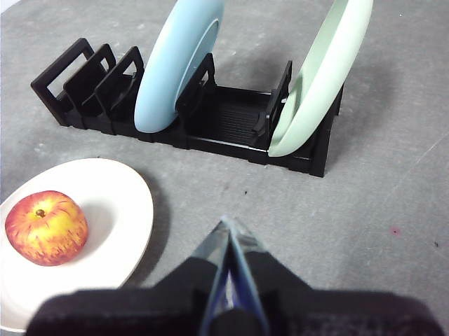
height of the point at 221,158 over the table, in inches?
0.0 in
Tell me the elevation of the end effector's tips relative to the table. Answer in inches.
7.6 in
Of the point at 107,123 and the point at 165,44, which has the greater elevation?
the point at 165,44
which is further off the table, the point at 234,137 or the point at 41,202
the point at 41,202
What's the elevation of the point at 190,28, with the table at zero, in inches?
6.4 in
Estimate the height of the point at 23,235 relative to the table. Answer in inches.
2.7 in
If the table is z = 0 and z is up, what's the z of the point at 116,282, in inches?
0.7 in
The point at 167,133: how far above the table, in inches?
0.8 in
